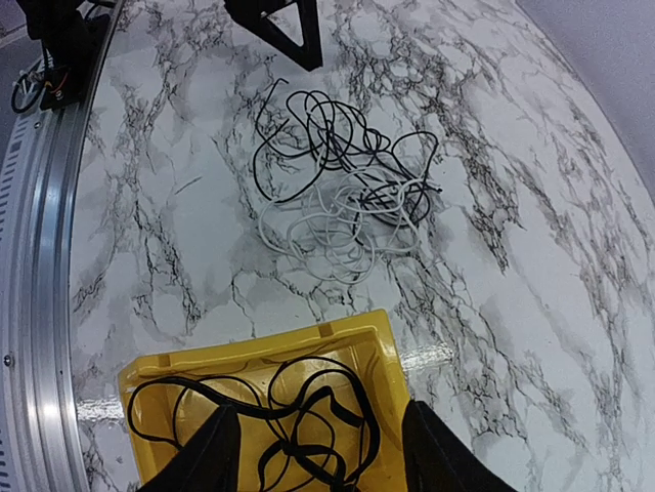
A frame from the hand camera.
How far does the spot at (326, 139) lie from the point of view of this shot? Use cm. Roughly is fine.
~33 centimeters
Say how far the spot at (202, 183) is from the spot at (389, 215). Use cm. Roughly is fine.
~17 centimeters
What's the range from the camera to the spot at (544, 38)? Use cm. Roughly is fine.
~46 centimeters
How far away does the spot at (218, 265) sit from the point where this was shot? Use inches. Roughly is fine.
~11 inches
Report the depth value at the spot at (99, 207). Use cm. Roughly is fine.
~29 centimeters
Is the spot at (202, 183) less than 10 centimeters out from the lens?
no
